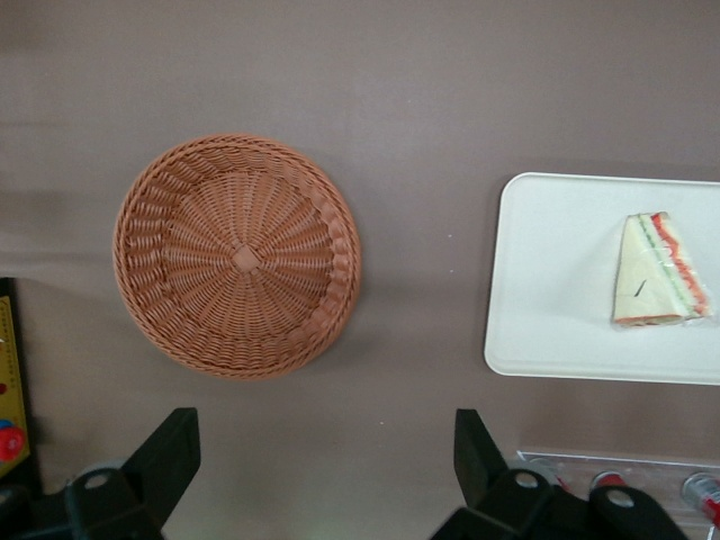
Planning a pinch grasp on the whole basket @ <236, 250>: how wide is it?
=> 11.4 in
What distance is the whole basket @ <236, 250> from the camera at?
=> 21.7 in
